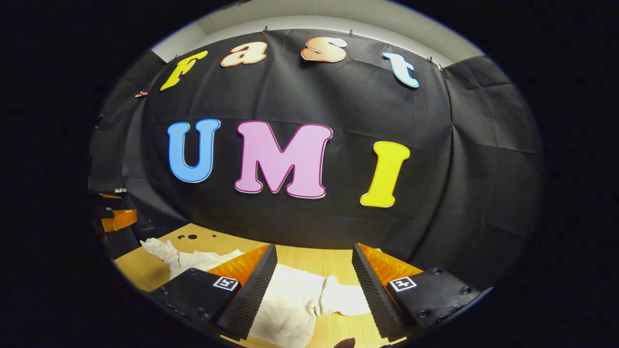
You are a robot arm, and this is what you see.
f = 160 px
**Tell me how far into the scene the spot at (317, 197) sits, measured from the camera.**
0.60 m.

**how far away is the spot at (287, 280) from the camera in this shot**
0.42 m.

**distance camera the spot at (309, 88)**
0.50 m.

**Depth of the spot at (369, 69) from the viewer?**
0.47 m.

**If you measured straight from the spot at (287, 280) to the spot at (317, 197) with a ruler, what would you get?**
0.38 m.

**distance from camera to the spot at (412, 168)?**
0.57 m.

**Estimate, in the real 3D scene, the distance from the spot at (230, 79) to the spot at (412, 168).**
0.90 m.

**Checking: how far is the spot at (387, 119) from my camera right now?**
0.52 m.

